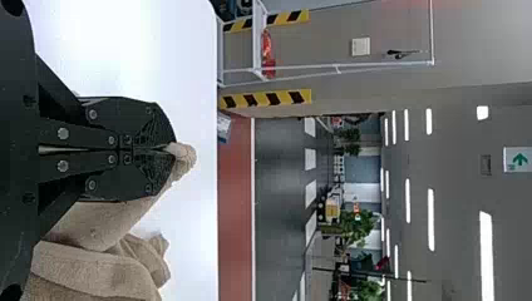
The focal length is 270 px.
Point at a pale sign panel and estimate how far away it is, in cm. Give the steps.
Location: (510, 152)
Edge pixels: (517, 147), (517, 172)
Apparent size = 172 − 147 = 25 px
True size ≈ 22.3 cm
Depth = focal length × true size ÷ apparent size = 270 × 22.3 ÷ 25 = 240.8 cm
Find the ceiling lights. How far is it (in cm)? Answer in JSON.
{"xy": [487, 250], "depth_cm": 329.0}
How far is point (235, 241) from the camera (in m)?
2.749
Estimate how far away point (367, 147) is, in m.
12.449
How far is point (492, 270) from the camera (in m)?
3.208
